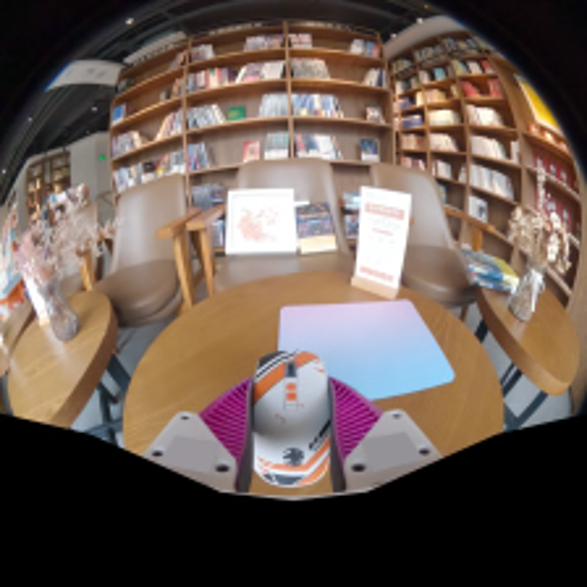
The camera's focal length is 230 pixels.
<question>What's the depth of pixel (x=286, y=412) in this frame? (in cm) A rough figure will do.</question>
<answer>Approximately 12 centimeters.</answer>
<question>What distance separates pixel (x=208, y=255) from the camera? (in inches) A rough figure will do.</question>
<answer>31 inches, roughly.</answer>
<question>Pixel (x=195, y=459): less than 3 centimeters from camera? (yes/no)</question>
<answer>No</answer>
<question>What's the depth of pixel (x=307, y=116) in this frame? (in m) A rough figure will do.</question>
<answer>1.37 meters.</answer>
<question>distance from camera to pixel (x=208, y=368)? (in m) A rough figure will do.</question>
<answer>About 0.31 meters from the camera.</answer>
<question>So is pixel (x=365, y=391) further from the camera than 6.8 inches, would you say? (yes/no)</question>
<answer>Yes</answer>
